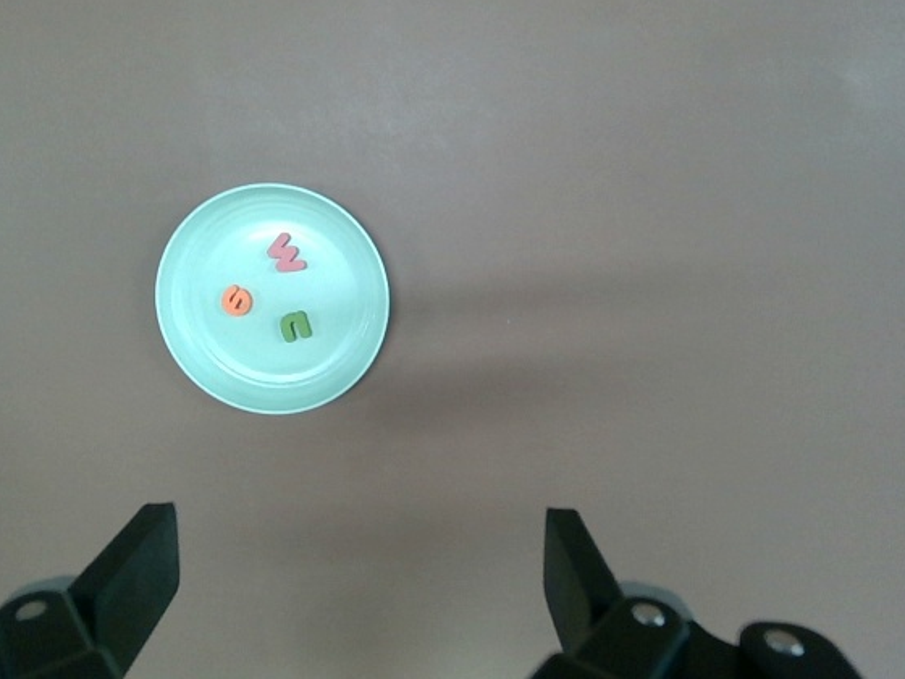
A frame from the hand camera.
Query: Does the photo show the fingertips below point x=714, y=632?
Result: nope
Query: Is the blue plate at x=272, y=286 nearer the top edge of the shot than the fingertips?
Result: yep
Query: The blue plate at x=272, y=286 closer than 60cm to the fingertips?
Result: yep
